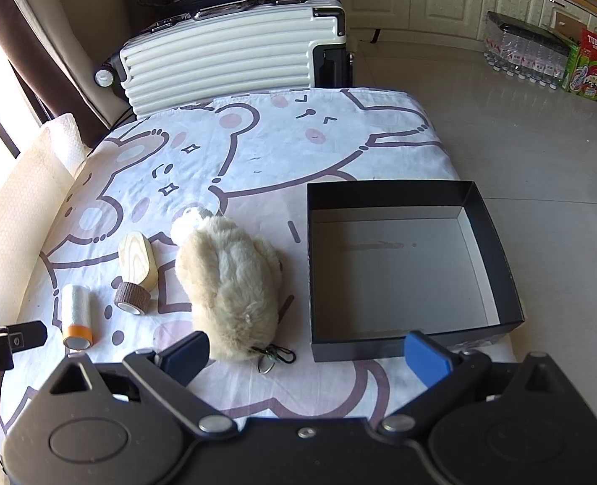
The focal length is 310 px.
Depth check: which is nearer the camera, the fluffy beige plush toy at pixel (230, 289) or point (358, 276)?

The fluffy beige plush toy at pixel (230, 289).

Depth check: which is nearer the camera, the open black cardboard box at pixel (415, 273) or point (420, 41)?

The open black cardboard box at pixel (415, 273).

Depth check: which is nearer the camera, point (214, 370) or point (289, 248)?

Point (214, 370).

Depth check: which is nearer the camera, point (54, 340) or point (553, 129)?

Point (54, 340).

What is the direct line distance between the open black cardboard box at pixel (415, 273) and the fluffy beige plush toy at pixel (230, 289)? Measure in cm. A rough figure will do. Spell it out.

Twenty centimetres.

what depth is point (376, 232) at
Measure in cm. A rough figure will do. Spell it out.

Thirty-seven centimetres.

